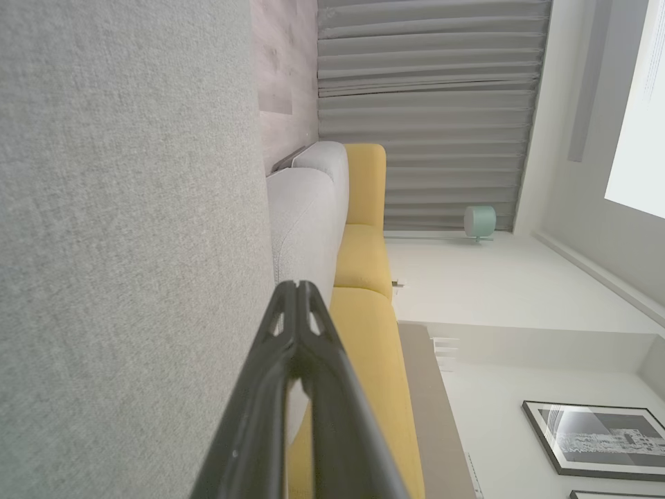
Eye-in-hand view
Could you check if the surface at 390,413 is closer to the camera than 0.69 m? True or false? False.
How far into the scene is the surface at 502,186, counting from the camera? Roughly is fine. 3.6 m.
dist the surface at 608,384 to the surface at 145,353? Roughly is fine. 2.5 m.
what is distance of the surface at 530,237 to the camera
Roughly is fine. 3.6 m.
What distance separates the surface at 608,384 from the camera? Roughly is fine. 1.9 m.
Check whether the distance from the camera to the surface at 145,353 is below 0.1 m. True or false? False.
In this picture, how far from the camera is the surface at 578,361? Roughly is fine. 2.0 m.
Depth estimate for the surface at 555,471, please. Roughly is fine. 1.4 m.
